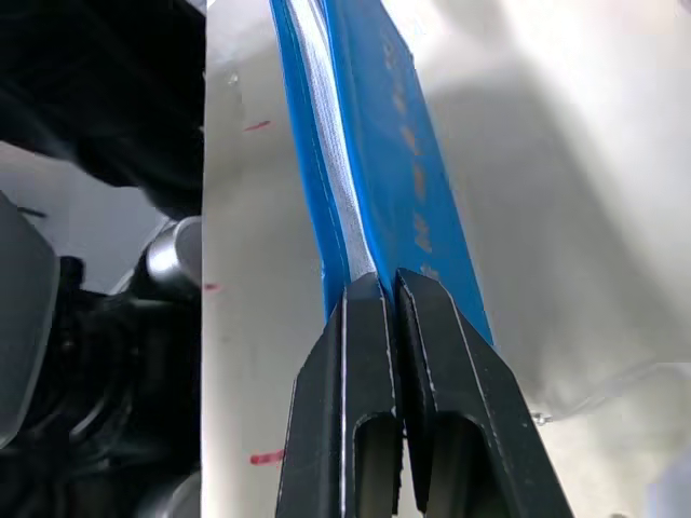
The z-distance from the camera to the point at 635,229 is 169 mm.
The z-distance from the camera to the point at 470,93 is 231 mm.
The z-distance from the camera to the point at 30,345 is 218 mm.
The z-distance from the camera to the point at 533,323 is 167 mm.
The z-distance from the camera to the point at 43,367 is 250 mm.
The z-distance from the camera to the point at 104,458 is 280 mm.
